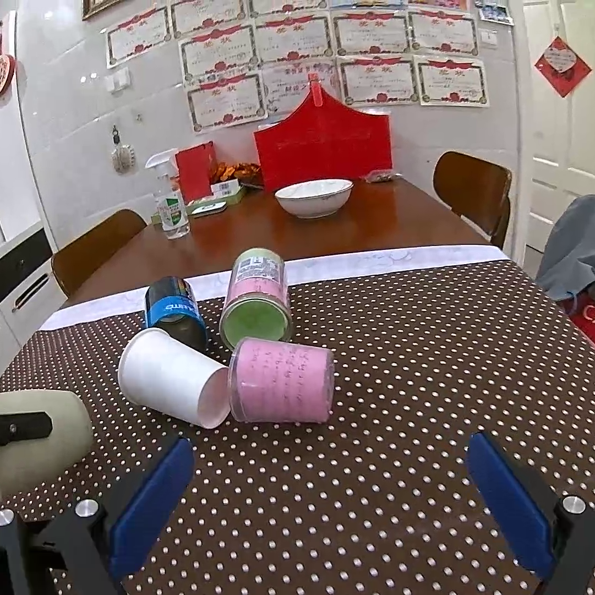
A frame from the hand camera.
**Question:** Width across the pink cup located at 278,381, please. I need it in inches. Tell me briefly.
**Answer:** Around 3 in across.

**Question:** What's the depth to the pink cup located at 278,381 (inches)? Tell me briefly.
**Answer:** Approximately 9 in.

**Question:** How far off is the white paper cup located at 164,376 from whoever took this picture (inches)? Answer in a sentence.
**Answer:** I'd estimate 10 in.

